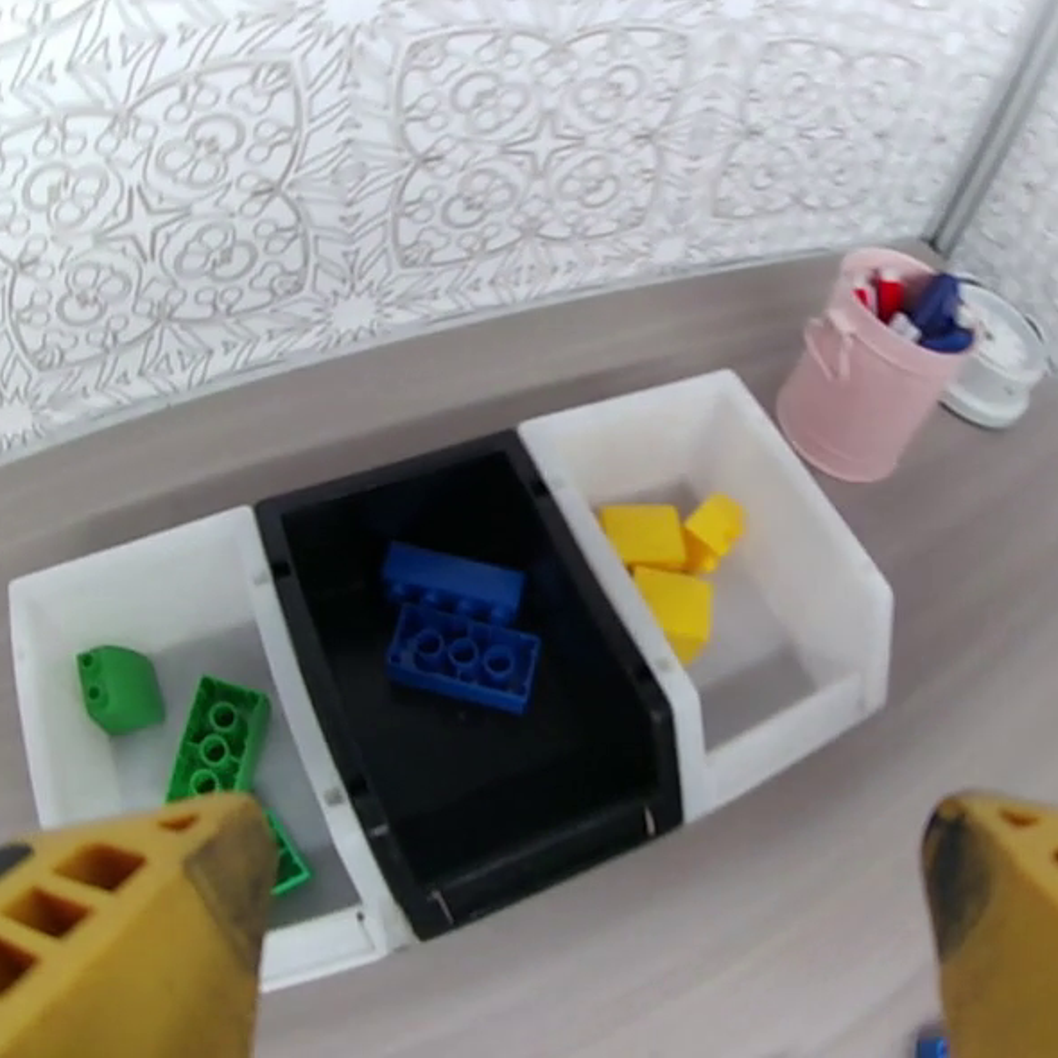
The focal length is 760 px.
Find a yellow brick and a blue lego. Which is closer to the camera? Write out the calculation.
Yellow brick: pixel (646, 533), depth ≈ 36.6 cm
Blue lego: pixel (447, 655), depth ≈ 32.6 cm
Compare the depths: 32.6 < 36.6
Closer: blue lego
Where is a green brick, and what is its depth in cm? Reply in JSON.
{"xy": [223, 737], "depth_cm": 27.8}
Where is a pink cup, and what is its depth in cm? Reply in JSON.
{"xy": [859, 393], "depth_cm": 40.5}
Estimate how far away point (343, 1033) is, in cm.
23.2
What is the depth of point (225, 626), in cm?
32.2
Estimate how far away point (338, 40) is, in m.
0.31
